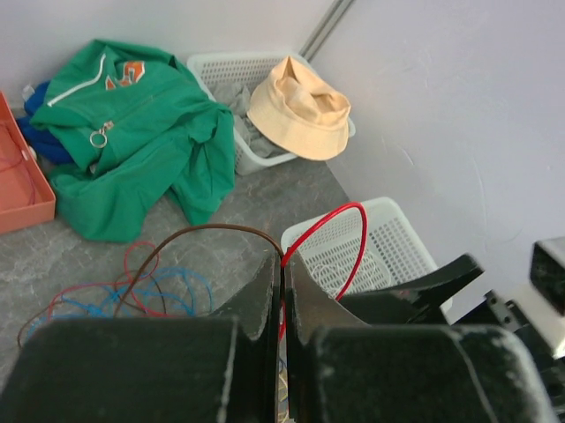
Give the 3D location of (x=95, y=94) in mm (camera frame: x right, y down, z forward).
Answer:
(-271, -167, 485)

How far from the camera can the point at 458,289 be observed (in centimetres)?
28.5

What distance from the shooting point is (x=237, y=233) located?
64.1 cm

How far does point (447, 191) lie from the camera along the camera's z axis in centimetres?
73.7

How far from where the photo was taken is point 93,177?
491 mm

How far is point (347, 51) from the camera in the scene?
2.632 feet

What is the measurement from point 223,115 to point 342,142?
28.6 centimetres

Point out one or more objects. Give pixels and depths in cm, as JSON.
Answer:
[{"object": "orange box", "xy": [18, 176], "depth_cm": 48.7}]

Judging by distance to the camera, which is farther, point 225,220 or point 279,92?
point 279,92

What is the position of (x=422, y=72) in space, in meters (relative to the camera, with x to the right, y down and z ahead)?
(0.276, -0.287, 0.702)

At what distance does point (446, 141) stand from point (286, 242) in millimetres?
411

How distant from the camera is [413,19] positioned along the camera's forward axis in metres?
0.69

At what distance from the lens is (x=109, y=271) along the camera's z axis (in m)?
0.49

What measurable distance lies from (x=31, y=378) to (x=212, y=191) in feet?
1.83

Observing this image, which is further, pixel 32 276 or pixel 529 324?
pixel 32 276

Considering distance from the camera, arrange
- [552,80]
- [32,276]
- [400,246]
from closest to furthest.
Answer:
[32,276] < [552,80] < [400,246]

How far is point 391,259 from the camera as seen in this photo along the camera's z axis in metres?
0.78

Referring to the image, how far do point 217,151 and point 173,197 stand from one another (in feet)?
0.37
